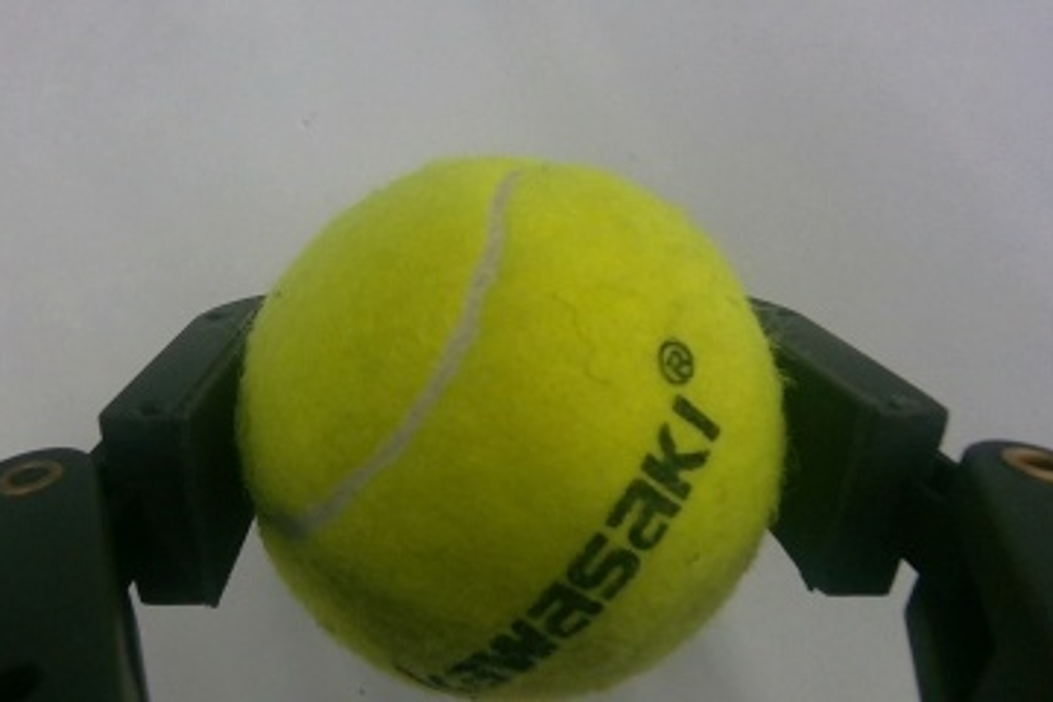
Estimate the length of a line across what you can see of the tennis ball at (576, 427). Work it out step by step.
Physical span ≈ 6.3 cm
Endpoints: (238, 427), (782, 427)
Span in pixels = 782 - 238 = 544 px
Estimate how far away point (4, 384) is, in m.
0.155
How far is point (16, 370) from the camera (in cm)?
15.5
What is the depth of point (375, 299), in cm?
6.5
